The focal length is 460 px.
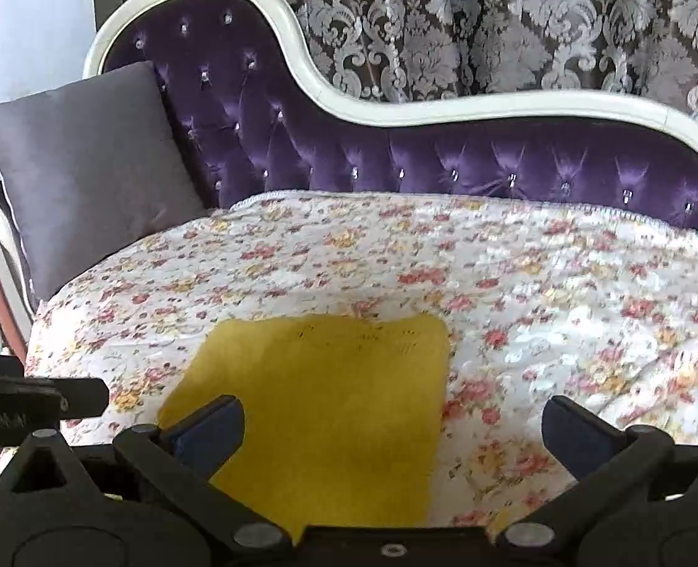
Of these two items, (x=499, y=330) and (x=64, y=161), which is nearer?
(x=499, y=330)

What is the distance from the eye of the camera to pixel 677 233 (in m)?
0.548

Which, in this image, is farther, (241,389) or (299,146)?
(299,146)

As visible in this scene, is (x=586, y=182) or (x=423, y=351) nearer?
(x=423, y=351)

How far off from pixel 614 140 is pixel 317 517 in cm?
65.2

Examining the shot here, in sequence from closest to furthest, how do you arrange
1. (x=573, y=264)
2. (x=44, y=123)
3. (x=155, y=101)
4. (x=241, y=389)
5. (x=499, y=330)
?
1. (x=241, y=389)
2. (x=499, y=330)
3. (x=573, y=264)
4. (x=44, y=123)
5. (x=155, y=101)

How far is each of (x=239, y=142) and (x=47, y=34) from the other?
0.575 m

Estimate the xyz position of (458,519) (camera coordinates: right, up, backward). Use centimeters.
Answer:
(6.5, -14.8, -25.5)

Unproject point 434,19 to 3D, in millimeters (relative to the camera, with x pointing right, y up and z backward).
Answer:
(135, 454, -687)

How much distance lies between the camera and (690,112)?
541 millimetres

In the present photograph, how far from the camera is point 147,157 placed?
2.578 ft

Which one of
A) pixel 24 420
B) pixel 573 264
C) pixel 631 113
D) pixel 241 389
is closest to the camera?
pixel 24 420

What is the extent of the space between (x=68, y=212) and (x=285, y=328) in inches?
19.84

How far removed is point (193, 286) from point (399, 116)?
48.0 centimetres

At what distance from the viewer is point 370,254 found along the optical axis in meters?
0.604

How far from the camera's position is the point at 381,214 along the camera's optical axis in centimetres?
73.3

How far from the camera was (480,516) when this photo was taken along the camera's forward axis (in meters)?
0.254

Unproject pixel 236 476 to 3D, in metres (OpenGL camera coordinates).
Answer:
(-0.079, -0.131, -0.290)

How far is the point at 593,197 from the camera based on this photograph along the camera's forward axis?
25.06 inches

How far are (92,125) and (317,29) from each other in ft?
1.526

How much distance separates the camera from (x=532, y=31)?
1.987 ft

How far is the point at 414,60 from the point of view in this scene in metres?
0.763

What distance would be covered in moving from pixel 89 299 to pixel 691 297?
2.649ft
